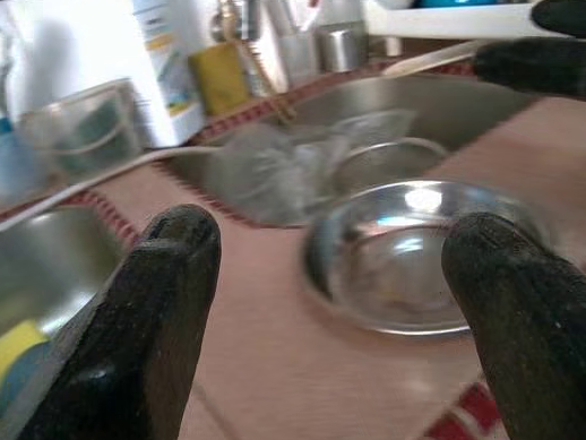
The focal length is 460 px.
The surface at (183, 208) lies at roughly 10 centimetres from the camera.
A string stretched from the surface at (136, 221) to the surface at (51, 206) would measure 15 centimetres.
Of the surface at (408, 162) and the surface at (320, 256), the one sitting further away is the surface at (408, 162).
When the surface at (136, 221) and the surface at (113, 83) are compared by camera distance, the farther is the surface at (113, 83).
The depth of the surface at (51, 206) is 50 centimetres.
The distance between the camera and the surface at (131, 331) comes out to 6 centimetres.
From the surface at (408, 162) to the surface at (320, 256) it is 42 centimetres.
